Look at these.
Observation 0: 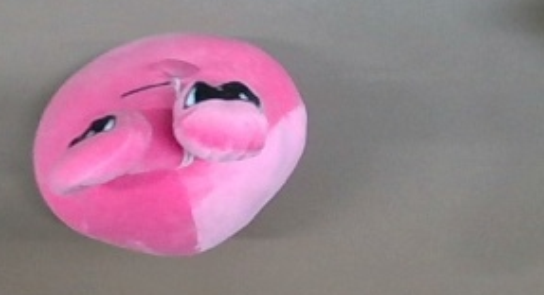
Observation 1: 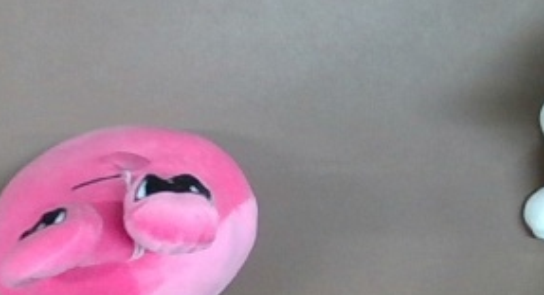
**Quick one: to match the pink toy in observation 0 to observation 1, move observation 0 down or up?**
Down

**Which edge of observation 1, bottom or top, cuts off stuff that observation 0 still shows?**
Bottom

